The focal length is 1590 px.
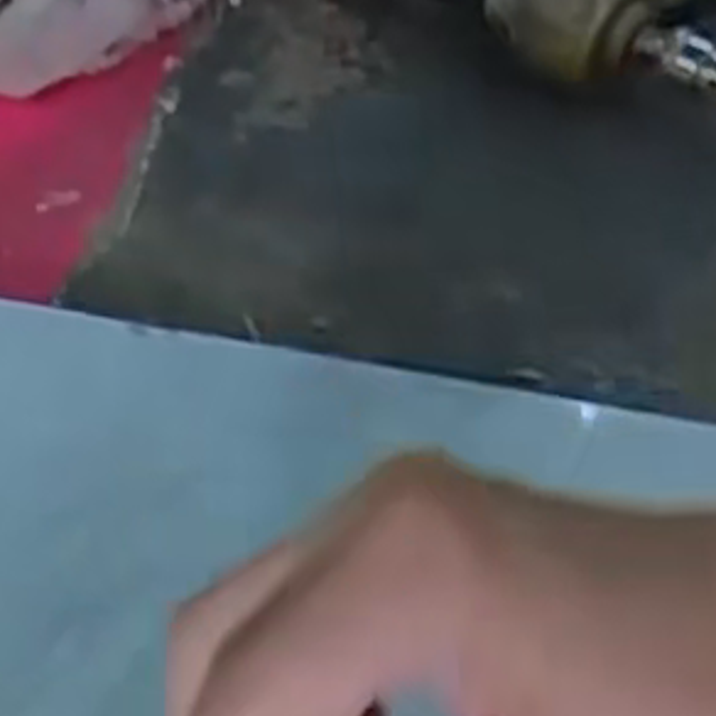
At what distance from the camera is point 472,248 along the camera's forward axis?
51.9 centimetres

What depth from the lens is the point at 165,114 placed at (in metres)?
0.572

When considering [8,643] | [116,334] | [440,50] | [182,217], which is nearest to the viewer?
[8,643]

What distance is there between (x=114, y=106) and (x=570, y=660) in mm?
357

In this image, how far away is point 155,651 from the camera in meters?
0.408

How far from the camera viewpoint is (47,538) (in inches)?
16.56

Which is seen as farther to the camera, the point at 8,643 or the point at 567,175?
the point at 567,175

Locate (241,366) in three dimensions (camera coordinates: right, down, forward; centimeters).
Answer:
(-3.4, 0.3, 47.1)

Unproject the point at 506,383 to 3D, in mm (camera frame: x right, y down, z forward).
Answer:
(43, 7, 475)

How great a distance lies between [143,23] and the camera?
1.944 feet

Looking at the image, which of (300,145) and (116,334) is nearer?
(116,334)

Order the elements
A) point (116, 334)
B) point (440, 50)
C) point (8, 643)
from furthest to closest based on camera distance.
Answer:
point (440, 50)
point (116, 334)
point (8, 643)

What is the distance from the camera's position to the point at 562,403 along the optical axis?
472mm

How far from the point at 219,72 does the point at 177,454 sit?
19.7 centimetres

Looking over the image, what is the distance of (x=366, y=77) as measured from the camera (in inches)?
23.25

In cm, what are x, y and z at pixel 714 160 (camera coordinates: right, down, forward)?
(11.8, -6.6, 54.4)

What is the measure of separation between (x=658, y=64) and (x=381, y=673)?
0.330 metres

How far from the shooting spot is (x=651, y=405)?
1.572 feet

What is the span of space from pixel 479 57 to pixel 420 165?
6.7 centimetres

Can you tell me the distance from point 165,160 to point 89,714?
0.737ft

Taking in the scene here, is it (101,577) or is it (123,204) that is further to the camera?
(123,204)

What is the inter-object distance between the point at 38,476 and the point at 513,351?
0.154m

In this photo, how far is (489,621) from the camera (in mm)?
272
